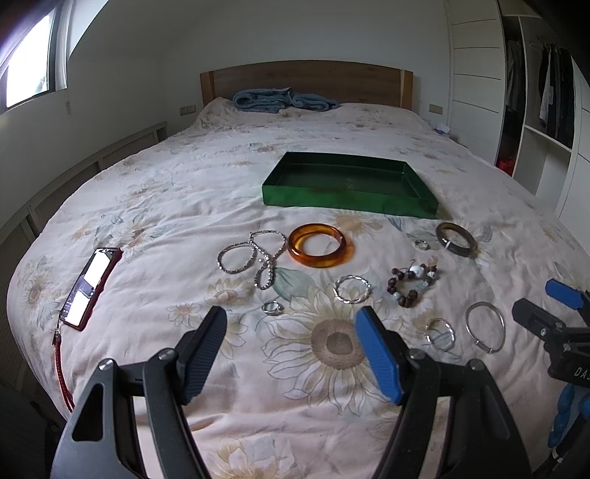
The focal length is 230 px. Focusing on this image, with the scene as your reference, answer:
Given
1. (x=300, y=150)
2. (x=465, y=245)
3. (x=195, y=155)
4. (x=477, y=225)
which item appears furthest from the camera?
(x=195, y=155)

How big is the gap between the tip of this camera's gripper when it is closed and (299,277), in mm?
124

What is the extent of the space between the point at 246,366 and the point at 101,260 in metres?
0.320

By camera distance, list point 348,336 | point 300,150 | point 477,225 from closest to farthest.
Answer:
point 348,336 → point 477,225 → point 300,150

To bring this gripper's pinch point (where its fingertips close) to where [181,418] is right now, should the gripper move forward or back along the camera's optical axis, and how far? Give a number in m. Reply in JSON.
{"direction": "back", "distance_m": 0.085}

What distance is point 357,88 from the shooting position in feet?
4.908

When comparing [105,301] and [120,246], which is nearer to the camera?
[105,301]

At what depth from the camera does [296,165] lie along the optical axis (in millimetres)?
528

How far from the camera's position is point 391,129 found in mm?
1051

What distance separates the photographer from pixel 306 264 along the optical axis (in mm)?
267

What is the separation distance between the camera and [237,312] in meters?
0.219

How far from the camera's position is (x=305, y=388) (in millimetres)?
158

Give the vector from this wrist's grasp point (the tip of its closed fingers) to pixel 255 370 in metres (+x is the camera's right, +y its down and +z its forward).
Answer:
(-0.030, 0.070, 0.041)

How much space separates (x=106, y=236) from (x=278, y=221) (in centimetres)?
34.8

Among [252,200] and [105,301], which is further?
[252,200]

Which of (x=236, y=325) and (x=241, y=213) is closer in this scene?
(x=236, y=325)

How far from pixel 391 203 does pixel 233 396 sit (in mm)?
335

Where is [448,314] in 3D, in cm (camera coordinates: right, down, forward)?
(17.0, 7.2, 19.6)

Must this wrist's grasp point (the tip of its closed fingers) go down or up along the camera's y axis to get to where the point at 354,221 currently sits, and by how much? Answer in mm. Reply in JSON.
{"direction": "up", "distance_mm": 74}

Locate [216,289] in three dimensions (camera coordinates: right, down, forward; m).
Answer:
(-0.086, 0.046, 0.244)

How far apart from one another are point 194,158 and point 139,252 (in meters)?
0.489

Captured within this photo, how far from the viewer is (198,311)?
21.8 centimetres

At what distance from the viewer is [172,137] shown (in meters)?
1.049

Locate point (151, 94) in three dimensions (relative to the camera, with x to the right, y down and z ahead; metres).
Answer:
(-1.251, -1.372, 1.375)

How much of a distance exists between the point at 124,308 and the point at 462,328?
15.50 inches

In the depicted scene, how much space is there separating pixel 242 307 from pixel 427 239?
27.1cm

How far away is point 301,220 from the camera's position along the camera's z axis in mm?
336
